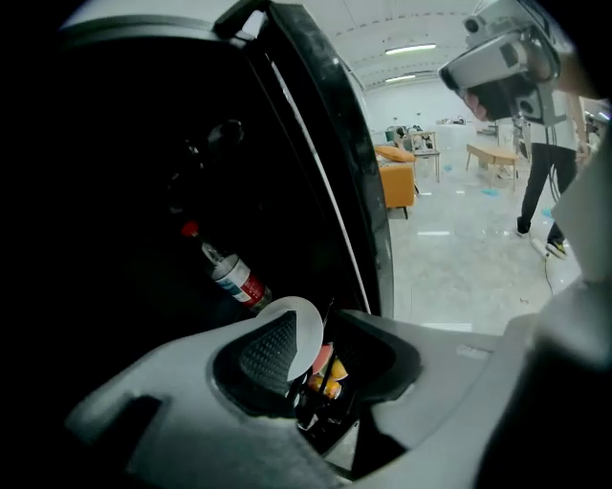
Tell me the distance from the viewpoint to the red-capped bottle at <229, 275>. Approximately 22.9 cm
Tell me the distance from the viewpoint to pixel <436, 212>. Approximately 119.1 cm
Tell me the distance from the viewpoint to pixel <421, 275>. Approximately 86.2 cm
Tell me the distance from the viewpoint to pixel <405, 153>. Approximately 147.6 cm
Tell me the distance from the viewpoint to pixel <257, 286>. Approximately 27.2 cm
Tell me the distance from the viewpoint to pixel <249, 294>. Approximately 25.8 cm
